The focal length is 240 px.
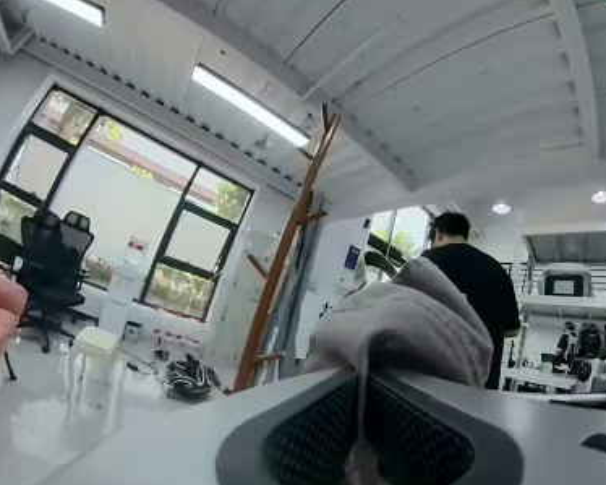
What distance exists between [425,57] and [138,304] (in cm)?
396.1

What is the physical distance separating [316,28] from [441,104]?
3.851ft

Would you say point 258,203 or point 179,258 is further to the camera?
point 258,203

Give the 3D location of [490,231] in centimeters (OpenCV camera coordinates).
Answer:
(503.1, -33.3, 538.9)

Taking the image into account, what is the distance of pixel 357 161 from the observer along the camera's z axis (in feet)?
9.601

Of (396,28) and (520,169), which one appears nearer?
(396,28)

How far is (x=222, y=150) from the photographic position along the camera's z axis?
3533 millimetres

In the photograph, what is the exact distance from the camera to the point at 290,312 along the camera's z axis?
2.339 ft

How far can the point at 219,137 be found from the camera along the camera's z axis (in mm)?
3500

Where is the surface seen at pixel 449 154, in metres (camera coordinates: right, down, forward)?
(1.496, -0.941, 2.166)

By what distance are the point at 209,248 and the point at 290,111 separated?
2.337 meters

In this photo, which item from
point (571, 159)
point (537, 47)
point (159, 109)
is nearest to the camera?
point (537, 47)

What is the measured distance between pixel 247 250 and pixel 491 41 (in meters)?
3.299

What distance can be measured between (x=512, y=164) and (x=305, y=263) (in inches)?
92.15

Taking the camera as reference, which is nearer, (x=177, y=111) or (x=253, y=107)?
(x=253, y=107)

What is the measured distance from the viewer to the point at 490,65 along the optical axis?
116.6cm

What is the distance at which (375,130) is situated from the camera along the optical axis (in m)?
2.308

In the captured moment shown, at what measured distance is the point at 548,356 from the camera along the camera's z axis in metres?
3.306

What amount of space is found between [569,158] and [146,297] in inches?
200.84

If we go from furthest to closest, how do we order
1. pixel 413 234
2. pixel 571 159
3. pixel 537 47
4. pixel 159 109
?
1. pixel 413 234
2. pixel 159 109
3. pixel 571 159
4. pixel 537 47

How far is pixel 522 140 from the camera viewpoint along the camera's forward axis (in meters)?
1.539

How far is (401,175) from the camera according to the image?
2.617 m

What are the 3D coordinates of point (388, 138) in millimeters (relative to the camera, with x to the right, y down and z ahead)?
(856, -1103, 2334)
